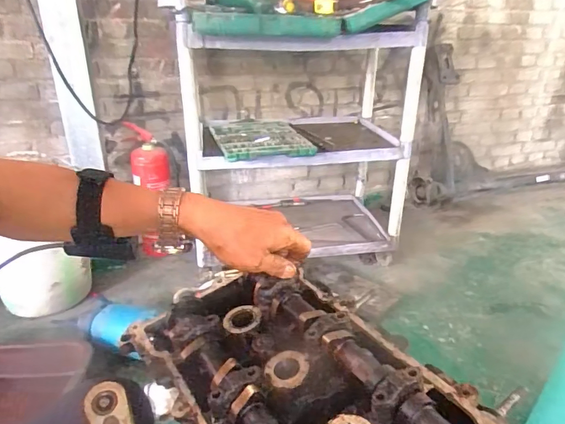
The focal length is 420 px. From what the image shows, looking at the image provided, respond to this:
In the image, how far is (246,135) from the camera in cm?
134.2

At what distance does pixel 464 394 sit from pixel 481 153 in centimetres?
209.1

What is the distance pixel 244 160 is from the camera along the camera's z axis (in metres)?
1.238

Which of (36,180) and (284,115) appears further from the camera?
(284,115)

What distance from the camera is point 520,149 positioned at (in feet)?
7.249

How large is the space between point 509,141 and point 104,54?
1.915 m

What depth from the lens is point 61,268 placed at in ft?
3.793

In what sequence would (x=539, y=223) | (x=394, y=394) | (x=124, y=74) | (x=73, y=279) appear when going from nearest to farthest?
(x=394, y=394)
(x=73, y=279)
(x=124, y=74)
(x=539, y=223)

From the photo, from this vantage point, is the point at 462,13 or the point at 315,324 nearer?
the point at 315,324

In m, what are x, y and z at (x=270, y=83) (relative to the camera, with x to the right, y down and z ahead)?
(-0.046, -0.495, 1.658)

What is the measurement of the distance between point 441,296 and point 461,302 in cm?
6.6

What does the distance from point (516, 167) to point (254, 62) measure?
1511mm

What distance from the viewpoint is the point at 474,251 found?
1.668 metres

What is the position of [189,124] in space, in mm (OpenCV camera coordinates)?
(-262, -246, 1214)

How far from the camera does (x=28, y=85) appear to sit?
1293mm

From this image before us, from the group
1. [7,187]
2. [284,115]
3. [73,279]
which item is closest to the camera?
[7,187]

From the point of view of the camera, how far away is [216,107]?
155.8 cm

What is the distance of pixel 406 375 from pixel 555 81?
91.80 inches

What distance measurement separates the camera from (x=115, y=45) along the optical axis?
4.442ft

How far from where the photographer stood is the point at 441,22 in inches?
71.32

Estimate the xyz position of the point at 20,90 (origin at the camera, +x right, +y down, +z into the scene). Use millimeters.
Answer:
(-788, -364, 1300)

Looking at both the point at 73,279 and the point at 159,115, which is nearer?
the point at 73,279

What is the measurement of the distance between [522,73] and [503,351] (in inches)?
59.23
